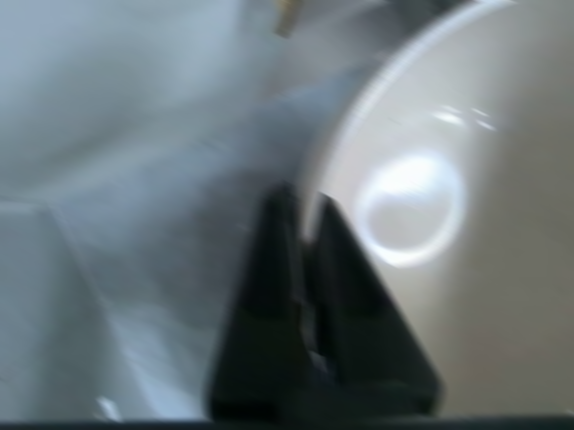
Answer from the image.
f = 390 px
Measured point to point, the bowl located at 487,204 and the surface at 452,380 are 9 cm apart.
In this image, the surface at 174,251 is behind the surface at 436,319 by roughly 60 cm.
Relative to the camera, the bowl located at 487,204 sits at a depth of 21 cm.
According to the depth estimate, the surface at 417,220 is 21 cm from the camera.
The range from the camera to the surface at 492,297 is 20 cm.
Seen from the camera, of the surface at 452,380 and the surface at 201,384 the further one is the surface at 201,384.
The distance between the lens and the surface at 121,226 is 77 cm.
